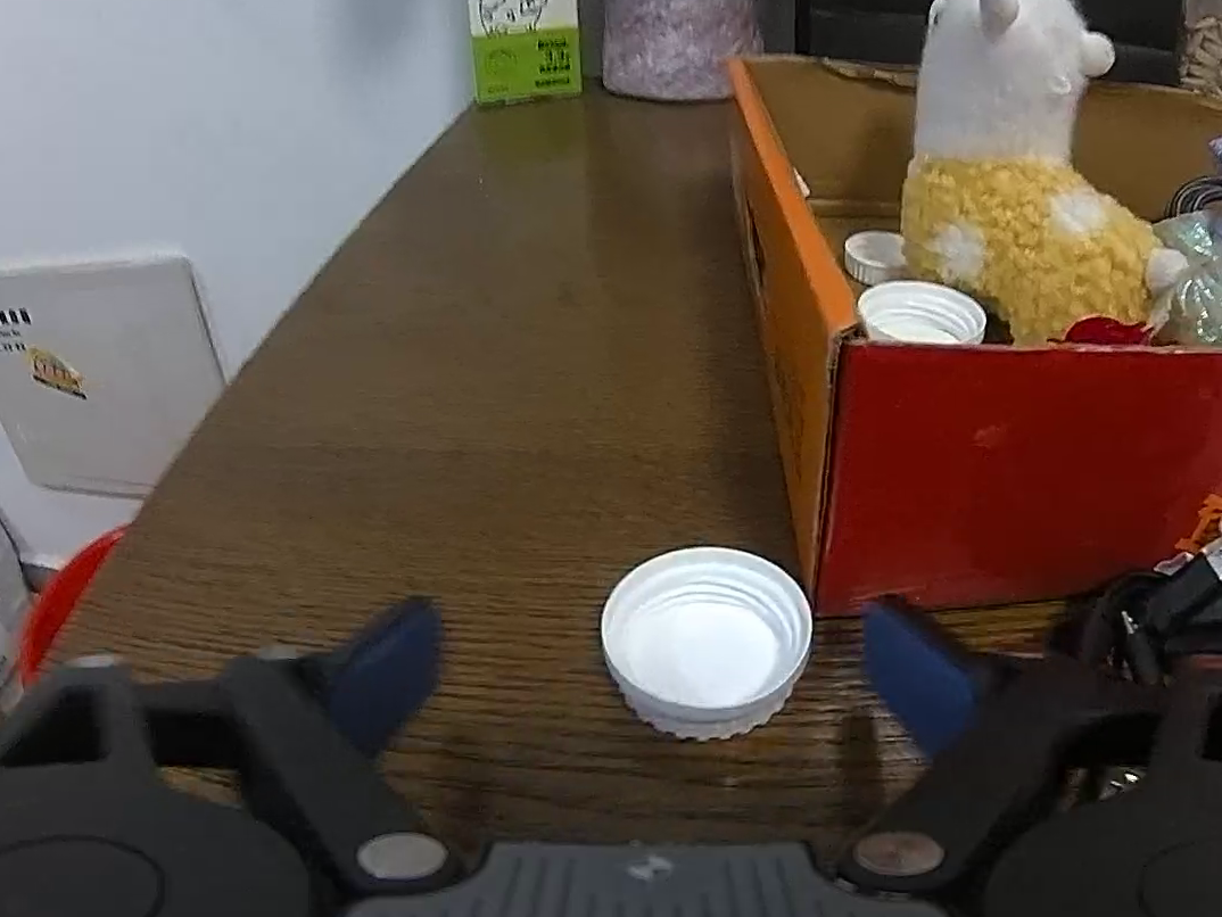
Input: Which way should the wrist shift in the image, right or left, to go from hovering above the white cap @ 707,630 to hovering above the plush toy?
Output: right
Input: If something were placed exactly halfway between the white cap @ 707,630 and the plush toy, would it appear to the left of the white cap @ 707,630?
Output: no
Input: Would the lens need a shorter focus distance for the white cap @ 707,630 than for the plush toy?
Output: yes
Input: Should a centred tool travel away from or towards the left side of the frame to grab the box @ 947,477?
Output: away from
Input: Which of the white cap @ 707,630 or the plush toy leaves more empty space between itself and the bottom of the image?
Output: the plush toy
